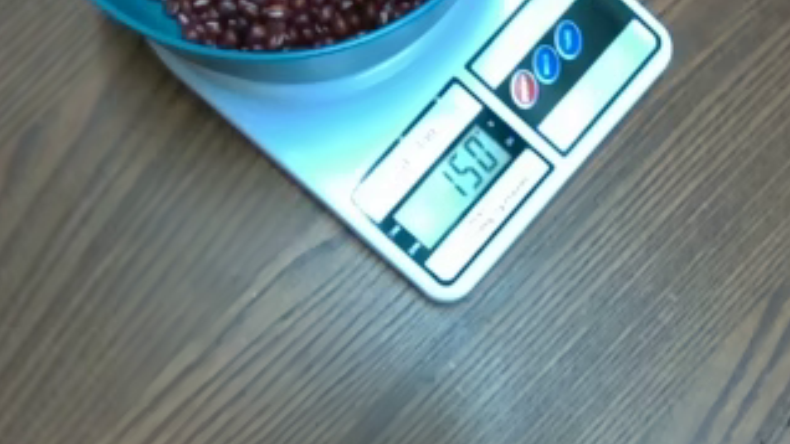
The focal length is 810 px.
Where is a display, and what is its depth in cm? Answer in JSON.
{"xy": [465, 172], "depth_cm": 32.9}
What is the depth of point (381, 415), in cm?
33.4
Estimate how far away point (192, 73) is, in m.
0.322
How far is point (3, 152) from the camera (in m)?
0.345
